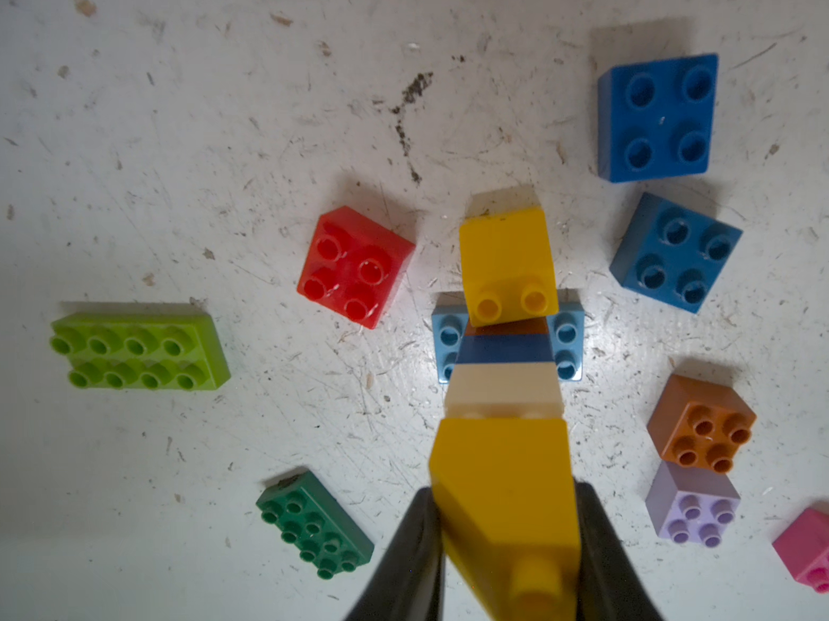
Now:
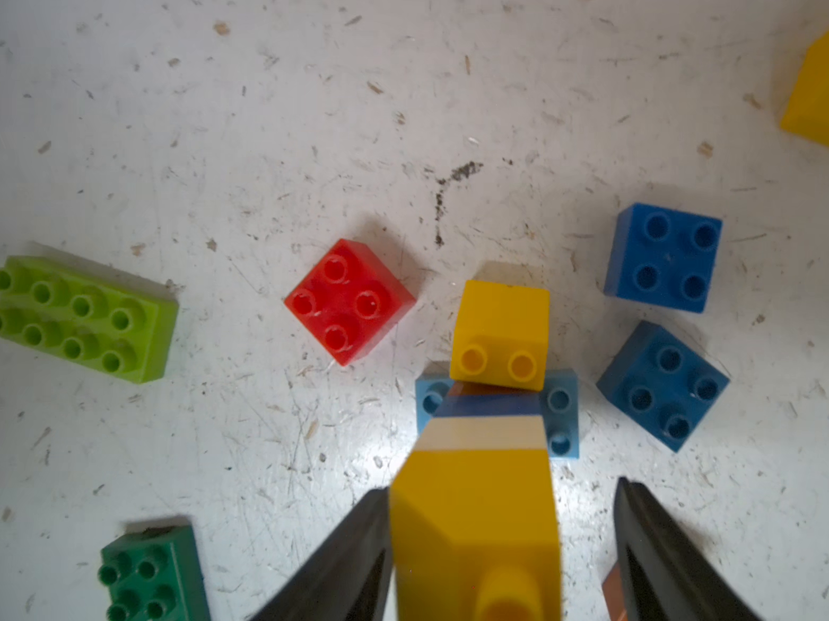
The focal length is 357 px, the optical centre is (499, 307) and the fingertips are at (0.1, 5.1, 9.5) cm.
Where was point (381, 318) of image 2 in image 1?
[390, 277]
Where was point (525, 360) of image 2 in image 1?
[536, 295]
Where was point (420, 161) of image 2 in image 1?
[365, 94]
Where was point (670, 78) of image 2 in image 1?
out of view
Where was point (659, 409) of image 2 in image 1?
[673, 280]
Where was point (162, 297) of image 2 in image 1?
[193, 314]
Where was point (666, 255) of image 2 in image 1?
[658, 119]
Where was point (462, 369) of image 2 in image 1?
[480, 318]
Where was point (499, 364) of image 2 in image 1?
[513, 305]
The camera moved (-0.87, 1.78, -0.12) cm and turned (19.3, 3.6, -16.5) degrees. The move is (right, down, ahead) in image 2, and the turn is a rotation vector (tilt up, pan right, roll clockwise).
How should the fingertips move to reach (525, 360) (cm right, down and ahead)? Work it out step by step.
Match in image 1: (536, 295)
Lens distortion: small, but non-square pixels can throw off triangulation
Depth by eye ≈ 12.2 cm
Right of the camera = (x - centre x) · depth / focal length = (525 - 499) · 12.2 / 357 = 0.9 cm
Down from the camera = (y - centre y) · depth / focal length = (360 - 307) · 12.2 / 357 = 1.8 cm
From the fingertips = (right, down, depth) - fingertips = (0.9, 1.8, 12.2) - (0.1, 5.1, 9.5) = (0.8, -3.3, 2.7) cm
Would the fingertips close on that exact spot? no
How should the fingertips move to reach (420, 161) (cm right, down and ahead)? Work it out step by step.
Match in image 1: (365, 94)
Lens distortion: small
Without the rotation = (365, 94) rotated by (-19.3, -3.6, 16.5) degrees = (402, 203)
Disparity in y = 203 - 161 = 42 px
Pixels from centre = 203 - 307 = -104 px
Depth = (focal length · move down - pixels from centre · move ahead) / disparity = (357 · 1.78 - (-104) · (-0.12)) / 42 = (635.46 - 12.48) / 42 = 622.98 / 42 = 14.8 cm
Right of the camera ≈ -3.3 cm
Down from the camera ≈ -5.6 cm
From the fingertips = (right, down, depth) - fingertips = (-3.3, -5.6, 14.8) - (0.1, 5.1, 9.5) = (-3.4, -10.7, 5.3) cm
Would the fingertips close on that exact spot? no
